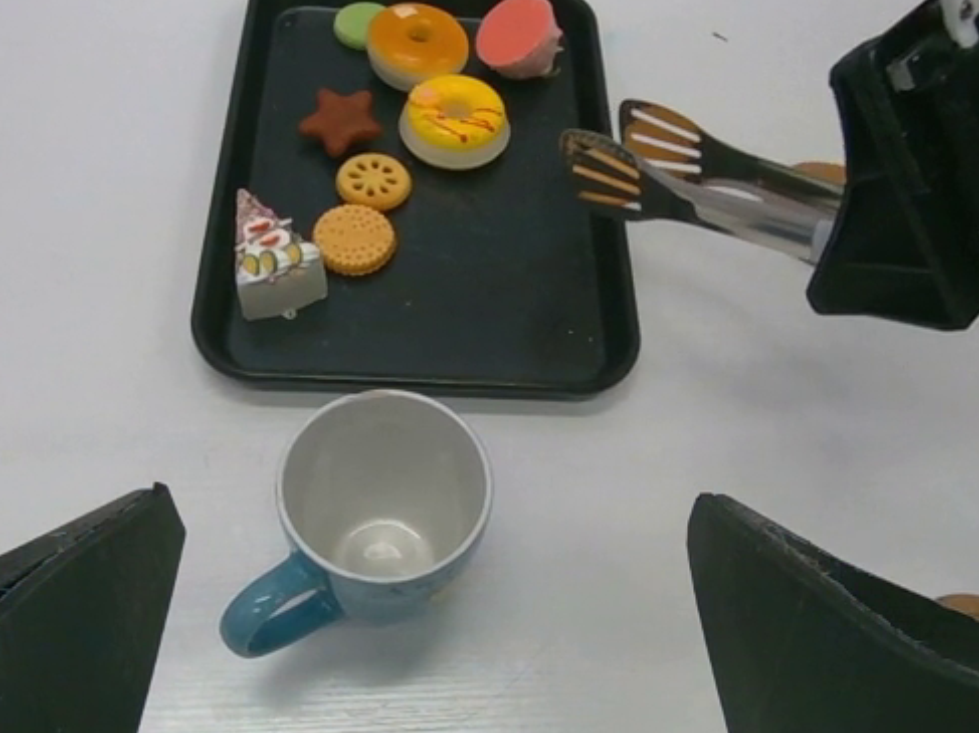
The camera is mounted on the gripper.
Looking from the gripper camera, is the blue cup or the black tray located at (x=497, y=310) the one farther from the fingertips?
The black tray
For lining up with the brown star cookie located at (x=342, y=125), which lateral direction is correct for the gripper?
Left
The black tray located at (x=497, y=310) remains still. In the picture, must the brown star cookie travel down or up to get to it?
Down
